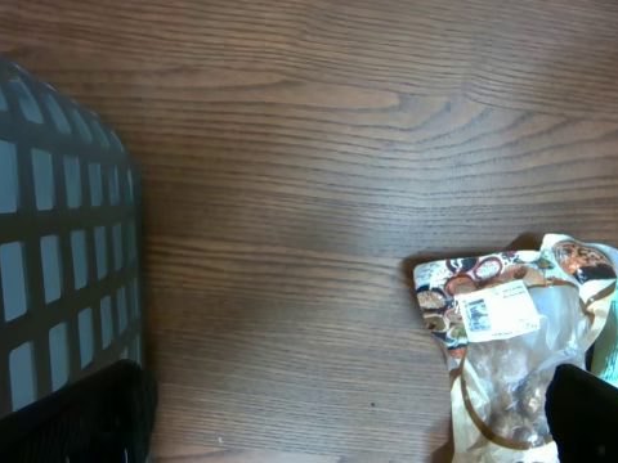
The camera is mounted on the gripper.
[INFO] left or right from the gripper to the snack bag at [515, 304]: Right
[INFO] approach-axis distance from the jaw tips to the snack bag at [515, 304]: 16.6 cm
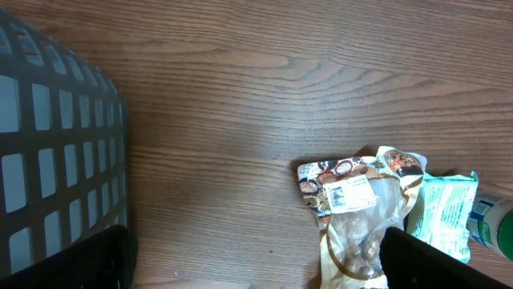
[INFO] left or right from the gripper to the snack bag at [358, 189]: Right
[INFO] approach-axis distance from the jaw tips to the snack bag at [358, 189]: 16.7 cm
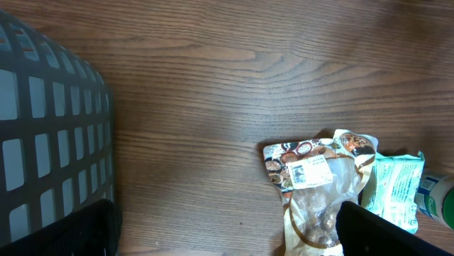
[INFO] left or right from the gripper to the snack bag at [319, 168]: Right
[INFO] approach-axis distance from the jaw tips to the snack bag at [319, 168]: 16.6 cm
